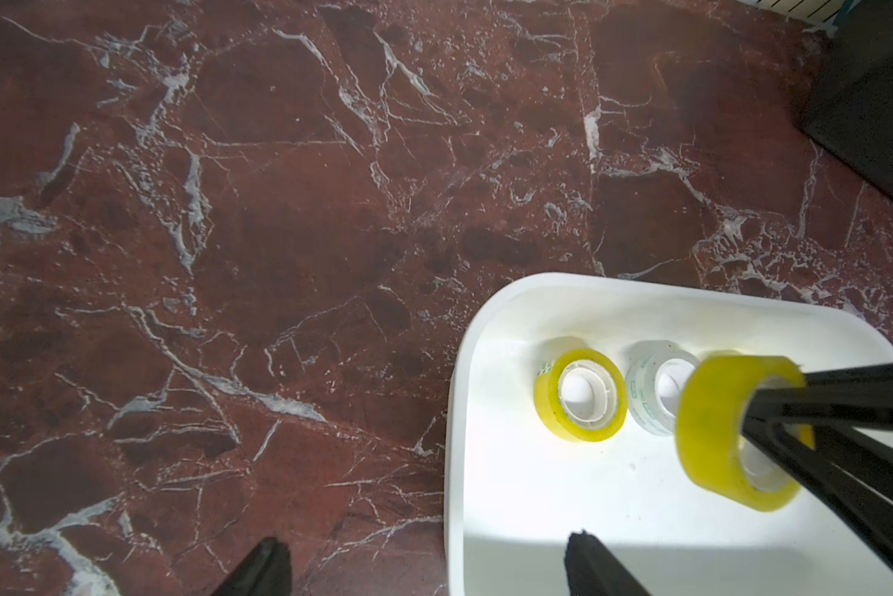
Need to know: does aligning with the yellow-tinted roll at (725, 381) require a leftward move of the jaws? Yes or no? No
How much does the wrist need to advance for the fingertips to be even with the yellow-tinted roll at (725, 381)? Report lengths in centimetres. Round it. Approximately 5 cm.
